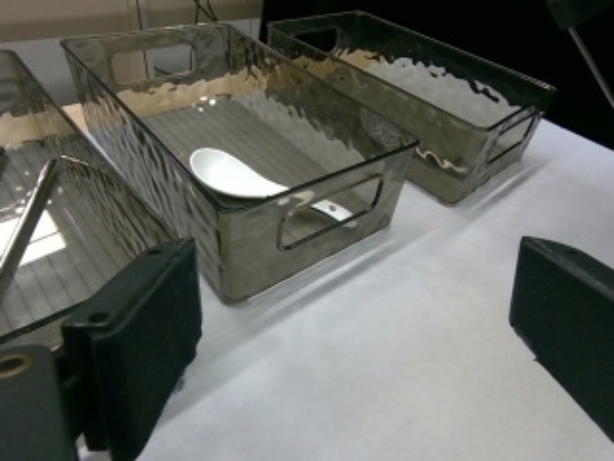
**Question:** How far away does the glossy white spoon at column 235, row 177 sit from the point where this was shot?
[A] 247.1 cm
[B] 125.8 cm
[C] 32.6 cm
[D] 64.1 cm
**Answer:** [C]

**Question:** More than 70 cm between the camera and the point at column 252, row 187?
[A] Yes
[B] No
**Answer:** [B]

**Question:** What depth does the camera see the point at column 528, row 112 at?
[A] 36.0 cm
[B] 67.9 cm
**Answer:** [A]

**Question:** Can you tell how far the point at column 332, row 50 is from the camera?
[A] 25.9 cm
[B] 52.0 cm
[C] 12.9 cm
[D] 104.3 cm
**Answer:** [B]

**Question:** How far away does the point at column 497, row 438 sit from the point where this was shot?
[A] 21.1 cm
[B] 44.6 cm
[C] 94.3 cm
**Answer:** [A]

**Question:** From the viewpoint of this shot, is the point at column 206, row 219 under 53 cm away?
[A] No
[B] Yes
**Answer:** [B]

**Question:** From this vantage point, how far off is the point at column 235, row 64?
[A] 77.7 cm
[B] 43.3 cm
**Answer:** [B]

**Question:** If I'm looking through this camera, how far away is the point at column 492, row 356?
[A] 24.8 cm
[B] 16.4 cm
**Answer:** [A]

